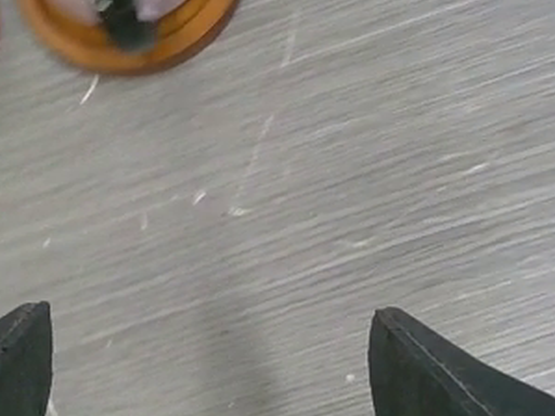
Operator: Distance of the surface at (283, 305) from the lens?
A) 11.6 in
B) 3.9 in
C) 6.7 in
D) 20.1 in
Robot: A) 11.6 in
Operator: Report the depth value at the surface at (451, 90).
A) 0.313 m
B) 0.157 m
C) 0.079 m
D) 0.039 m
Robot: A) 0.313 m
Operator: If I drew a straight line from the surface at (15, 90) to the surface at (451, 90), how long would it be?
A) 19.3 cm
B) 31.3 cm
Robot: A) 19.3 cm
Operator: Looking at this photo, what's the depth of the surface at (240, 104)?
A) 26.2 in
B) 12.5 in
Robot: B) 12.5 in
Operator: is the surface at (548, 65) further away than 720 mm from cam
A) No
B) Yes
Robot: A) No
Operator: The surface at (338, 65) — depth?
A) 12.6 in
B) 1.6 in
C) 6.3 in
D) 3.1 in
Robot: A) 12.6 in
